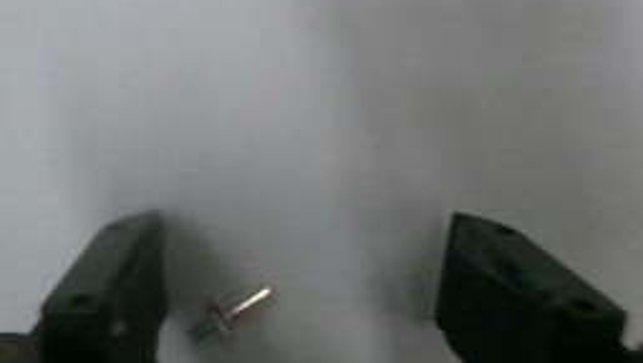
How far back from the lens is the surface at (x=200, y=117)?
Estimated at 0.105 meters.
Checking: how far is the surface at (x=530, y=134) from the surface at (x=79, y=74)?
~0.088 meters
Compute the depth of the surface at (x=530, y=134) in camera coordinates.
It's 0.114 meters away.
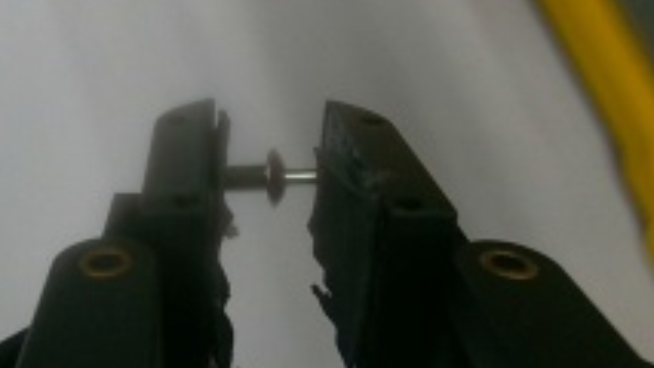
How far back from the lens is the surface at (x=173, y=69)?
Estimated at 0.233 meters.
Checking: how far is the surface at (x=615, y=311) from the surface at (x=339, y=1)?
~0.144 meters
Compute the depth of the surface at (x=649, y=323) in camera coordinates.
It's 0.254 meters away.
